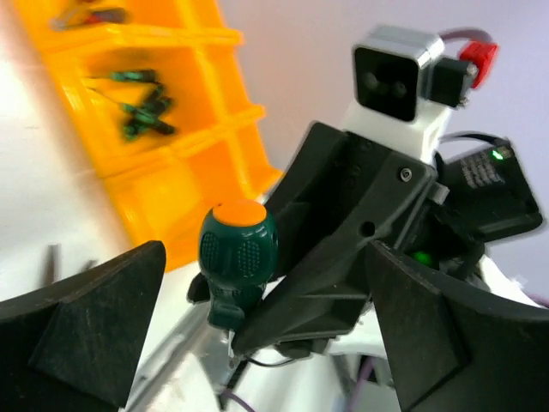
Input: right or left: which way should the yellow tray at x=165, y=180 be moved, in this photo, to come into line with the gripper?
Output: right
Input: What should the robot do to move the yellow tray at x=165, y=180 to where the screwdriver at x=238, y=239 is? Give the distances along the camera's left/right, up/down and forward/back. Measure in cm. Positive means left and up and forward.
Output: [-13.4, -5.2, -31.3]
